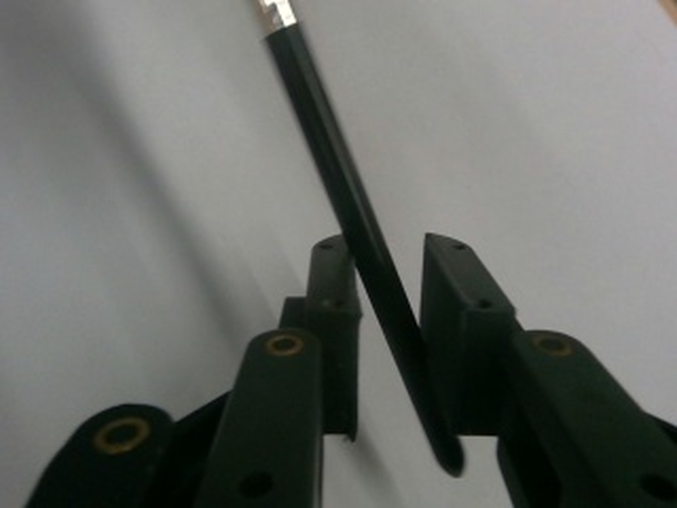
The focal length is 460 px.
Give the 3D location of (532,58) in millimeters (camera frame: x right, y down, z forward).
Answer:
(101, -102, 236)

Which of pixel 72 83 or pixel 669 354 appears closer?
pixel 72 83

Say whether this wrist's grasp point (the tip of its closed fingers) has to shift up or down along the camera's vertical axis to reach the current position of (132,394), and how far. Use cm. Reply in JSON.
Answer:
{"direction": "down", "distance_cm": 2.7}

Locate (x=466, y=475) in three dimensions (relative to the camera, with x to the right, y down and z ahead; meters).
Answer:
(0.038, 0.066, 0.135)

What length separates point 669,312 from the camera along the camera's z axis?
0.656ft

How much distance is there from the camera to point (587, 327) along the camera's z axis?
176 mm

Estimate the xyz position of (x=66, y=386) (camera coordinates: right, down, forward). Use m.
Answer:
(-0.063, 0.030, 0.106)

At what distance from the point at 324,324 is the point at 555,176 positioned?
0.565 feet

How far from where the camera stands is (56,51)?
0.136 m

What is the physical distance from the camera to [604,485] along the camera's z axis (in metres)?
0.046

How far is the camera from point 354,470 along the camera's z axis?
4.86 inches

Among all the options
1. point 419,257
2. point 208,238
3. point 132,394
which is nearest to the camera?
point 132,394

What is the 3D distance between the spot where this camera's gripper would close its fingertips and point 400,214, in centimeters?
5.5

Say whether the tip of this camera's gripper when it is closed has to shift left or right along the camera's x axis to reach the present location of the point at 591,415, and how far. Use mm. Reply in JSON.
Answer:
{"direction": "right", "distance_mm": 20}

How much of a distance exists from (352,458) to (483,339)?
70mm

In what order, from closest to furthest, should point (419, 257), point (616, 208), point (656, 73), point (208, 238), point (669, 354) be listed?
point (208, 238) < point (419, 257) < point (669, 354) < point (616, 208) < point (656, 73)

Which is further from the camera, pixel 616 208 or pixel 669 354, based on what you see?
pixel 616 208

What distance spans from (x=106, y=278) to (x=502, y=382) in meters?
0.098

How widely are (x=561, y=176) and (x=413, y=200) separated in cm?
8.5

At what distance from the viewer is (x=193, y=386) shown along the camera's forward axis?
0.116m

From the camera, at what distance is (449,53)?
210 mm

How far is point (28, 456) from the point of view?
99mm

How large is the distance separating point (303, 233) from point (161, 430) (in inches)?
3.65

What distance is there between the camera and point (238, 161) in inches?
5.72

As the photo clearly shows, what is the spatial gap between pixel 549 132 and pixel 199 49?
15.9 cm

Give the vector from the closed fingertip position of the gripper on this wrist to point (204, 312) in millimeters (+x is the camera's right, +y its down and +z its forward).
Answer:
(-47, 9, 12)

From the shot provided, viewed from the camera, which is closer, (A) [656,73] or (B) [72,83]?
(B) [72,83]
